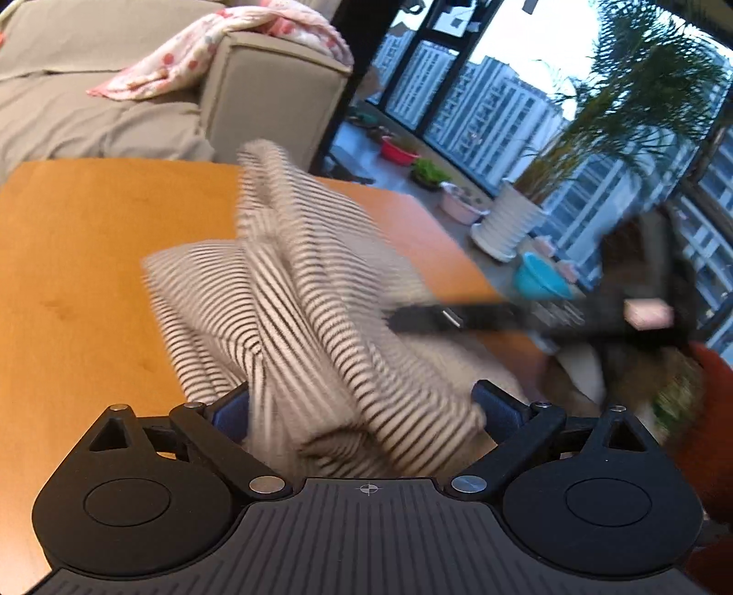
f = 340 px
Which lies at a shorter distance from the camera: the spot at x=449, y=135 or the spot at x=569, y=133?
spot at x=569, y=133

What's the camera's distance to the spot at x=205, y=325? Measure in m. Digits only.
0.14

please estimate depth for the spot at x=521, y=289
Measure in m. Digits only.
1.71

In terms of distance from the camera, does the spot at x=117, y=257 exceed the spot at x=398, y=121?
no

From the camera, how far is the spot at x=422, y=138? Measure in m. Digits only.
2.67

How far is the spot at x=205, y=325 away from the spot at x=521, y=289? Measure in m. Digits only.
1.81

